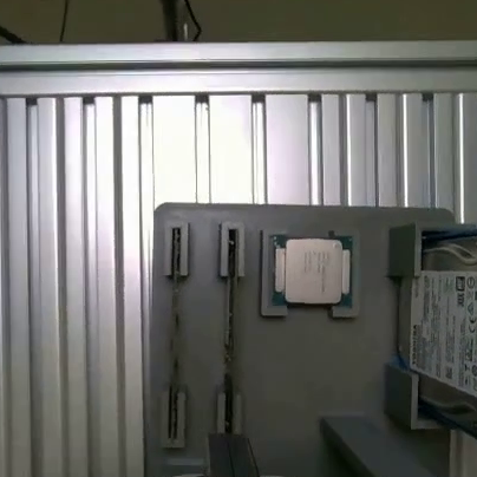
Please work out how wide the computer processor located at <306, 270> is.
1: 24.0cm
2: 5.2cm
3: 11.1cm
2
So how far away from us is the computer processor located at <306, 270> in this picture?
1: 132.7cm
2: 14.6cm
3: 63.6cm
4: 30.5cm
4
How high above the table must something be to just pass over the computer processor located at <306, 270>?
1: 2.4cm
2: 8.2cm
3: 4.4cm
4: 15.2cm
1
